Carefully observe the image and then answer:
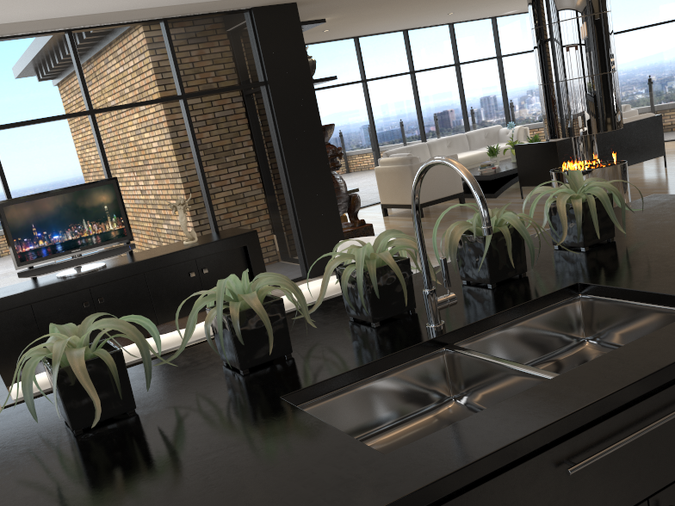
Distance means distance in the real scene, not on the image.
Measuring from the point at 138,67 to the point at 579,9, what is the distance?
4.37 meters

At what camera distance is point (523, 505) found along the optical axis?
1.20 m

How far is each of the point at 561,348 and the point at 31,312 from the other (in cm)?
522

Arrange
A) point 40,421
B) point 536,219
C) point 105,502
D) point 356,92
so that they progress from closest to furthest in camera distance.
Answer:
point 105,502 < point 40,421 < point 536,219 < point 356,92

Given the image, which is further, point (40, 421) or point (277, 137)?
point (277, 137)

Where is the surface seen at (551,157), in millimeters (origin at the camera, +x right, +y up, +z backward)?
(2760, 1235, -9770)

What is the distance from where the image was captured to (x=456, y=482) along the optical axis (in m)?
1.13

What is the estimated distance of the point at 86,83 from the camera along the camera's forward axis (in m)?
6.99

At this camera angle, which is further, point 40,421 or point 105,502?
point 40,421

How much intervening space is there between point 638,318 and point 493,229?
48 cm

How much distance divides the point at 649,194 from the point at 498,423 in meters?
8.46

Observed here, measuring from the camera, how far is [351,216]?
8972 millimetres

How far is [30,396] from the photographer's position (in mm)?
1529

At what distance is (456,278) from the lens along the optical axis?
7.55ft

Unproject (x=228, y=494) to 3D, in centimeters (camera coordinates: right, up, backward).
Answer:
(-17, -39, -121)

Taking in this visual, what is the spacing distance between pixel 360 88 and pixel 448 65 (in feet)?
5.99

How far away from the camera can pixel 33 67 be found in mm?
6780

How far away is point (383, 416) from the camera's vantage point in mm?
1724

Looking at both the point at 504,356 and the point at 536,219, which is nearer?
the point at 504,356

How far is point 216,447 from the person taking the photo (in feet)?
4.60

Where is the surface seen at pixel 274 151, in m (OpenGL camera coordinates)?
(-0.64, 1.03, -7.87)

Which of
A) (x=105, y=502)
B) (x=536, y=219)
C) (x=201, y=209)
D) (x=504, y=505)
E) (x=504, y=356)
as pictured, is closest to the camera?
(x=504, y=505)

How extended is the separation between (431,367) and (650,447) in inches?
22.4
